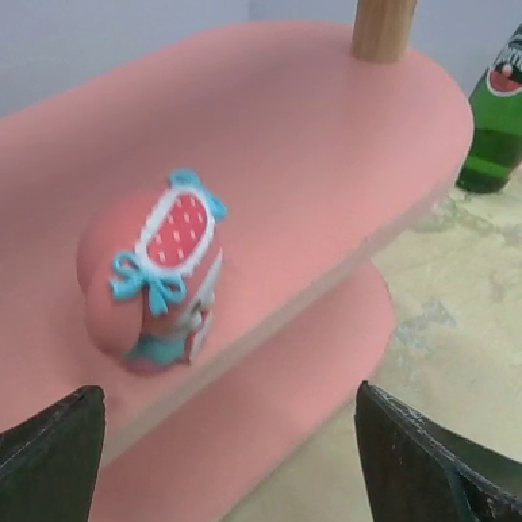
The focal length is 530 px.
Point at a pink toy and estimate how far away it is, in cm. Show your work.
Location: (150, 253)
Edge pixels: (78, 263), (218, 276)
Size in the image = √((218 - 78)² + (276 - 263)²) = 141 px
True size ≈ 4.0 cm
Distance = focal length × true size / size in the image = 530 × 4.0 / 141 = 15.0 cm
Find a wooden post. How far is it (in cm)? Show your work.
Location: (382, 23)
Edge pixels: (354, 24), (407, 33)
Size in the image = √((407 - 354)² + (33 - 24)²) = 54 px
True size ≈ 2.8 cm
Distance = focal length × true size / size in the image = 530 × 2.8 / 54 = 27.5 cm
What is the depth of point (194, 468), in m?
0.328
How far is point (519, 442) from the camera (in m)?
0.364
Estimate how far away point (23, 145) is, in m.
0.247
